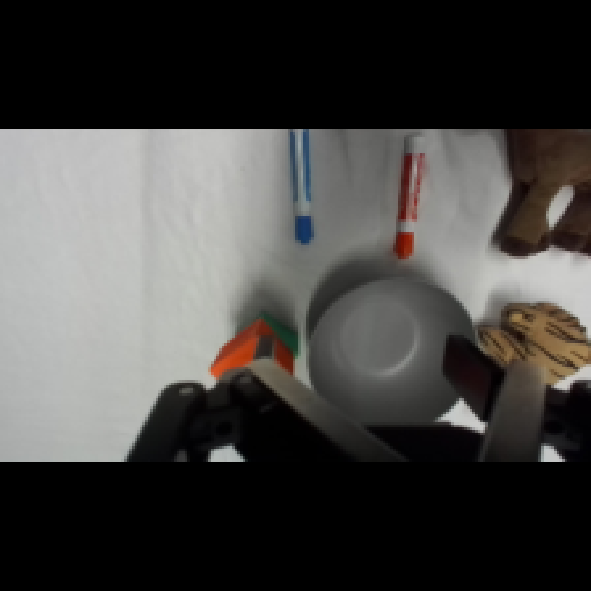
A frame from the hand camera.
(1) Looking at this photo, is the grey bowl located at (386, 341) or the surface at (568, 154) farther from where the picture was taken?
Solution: the grey bowl located at (386, 341)
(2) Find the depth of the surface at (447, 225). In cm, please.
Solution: approximately 34.9 cm
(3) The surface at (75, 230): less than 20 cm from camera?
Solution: no
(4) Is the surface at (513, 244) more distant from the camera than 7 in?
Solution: yes
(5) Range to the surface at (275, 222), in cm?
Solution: approximately 35.0 cm
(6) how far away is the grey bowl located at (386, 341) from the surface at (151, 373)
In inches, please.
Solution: approximately 11.6 in
